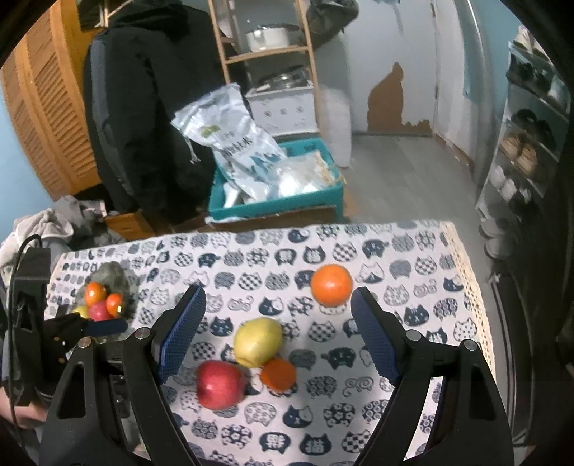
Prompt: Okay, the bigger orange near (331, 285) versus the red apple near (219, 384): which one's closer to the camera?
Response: red apple

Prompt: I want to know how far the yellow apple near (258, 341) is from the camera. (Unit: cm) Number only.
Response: 25.5

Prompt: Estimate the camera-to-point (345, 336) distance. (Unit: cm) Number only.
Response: 28.9

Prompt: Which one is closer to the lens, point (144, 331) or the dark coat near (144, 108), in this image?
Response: point (144, 331)

